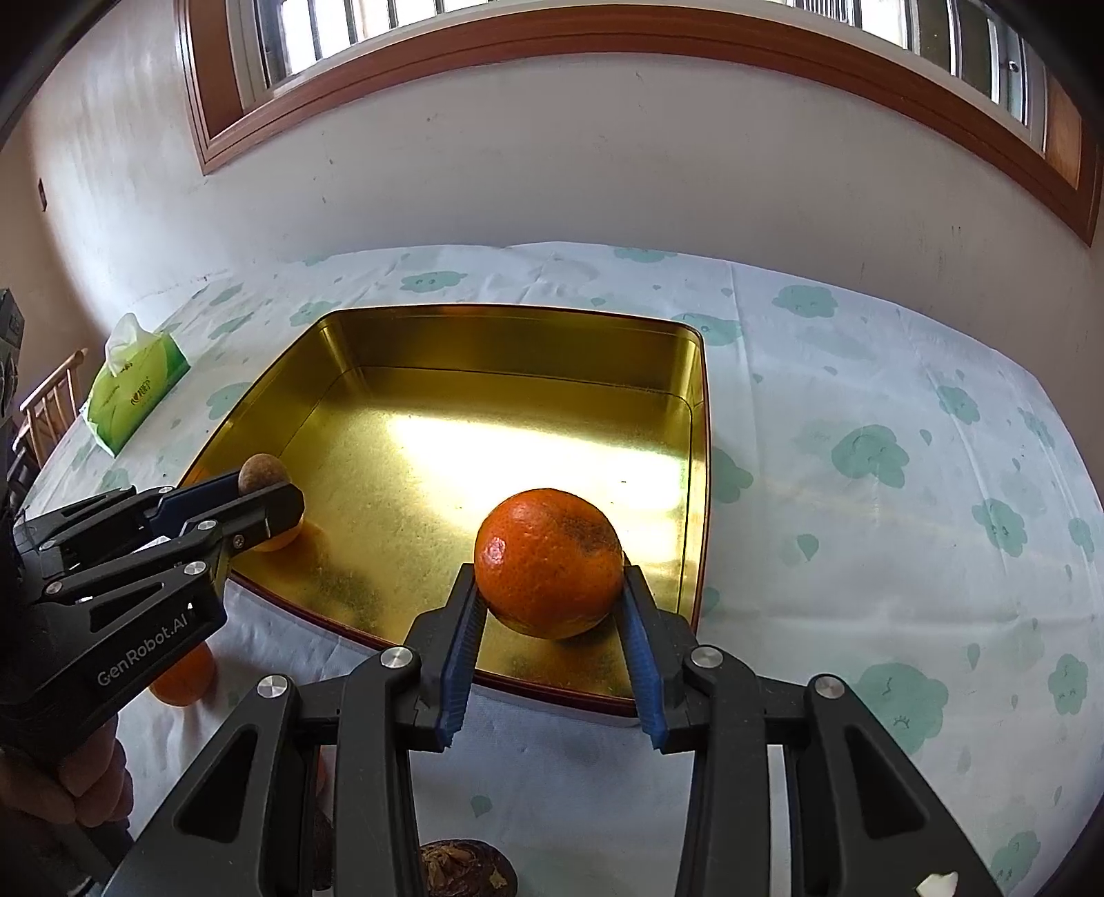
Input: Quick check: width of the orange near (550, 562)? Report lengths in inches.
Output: 1.5 in or so.
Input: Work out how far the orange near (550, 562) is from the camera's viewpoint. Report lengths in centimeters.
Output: I'd estimate 9.8 cm.
